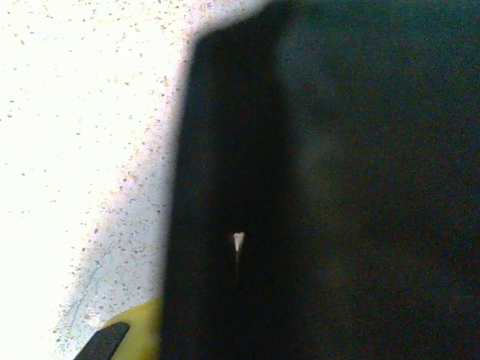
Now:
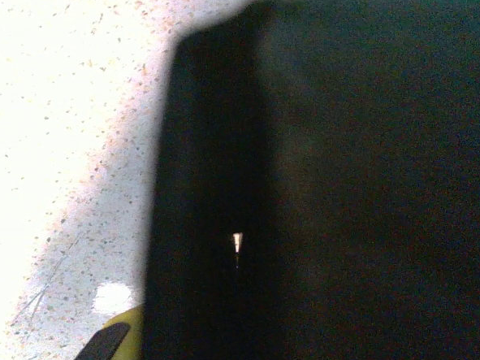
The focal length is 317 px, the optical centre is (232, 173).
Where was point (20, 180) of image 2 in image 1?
[57, 192]
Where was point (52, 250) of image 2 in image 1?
[87, 260]
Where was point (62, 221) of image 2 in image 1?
[96, 231]
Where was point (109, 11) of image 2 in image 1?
[129, 29]
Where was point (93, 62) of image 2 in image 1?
[118, 78]
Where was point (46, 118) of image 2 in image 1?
[77, 133]
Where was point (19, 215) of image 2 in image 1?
[57, 226]
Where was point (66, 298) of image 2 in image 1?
[101, 307]
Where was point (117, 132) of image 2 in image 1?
[142, 143]
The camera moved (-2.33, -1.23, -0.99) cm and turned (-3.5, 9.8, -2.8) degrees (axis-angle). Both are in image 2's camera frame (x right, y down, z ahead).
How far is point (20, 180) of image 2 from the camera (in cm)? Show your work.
Same point in image 1: (57, 192)
Lens distortion: small
Corrected for the turn = (57, 192) rotated by (3.5, -9.8, 2.8) degrees = (-22, 163)
Disparity in x = -22 - 20 = -42 px
Pixels from centre = -22 - 232 = -254 px
Depth = (focal length * move right - pixels from centre * move ahead) / disparity = (317 * (-2.33) - (-254) * (-0.99)) / (-42) = (-738.61 - 251.46) / (-42) = -990.07 / (-42) = 23.6 cm
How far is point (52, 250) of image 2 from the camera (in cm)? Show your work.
Same point in image 1: (87, 260)
Lens distortion: small
Corrected for the turn = (87, 260) rotated by (3.5, -9.8, 2.8) degrees = (14, 238)
Disparity in x = 14 - 52 = -38 px
Pixels from centre = 14 - 232 = -218 px
Depth = (focal length * move right - pixels from centre * move ahead) / disparity = (317 * (-2.33) - (-218) * (-0.99)) / (-38) = (-738.61 - 215.82) / (-38) = -954.43 / (-38) = 25.1 cm
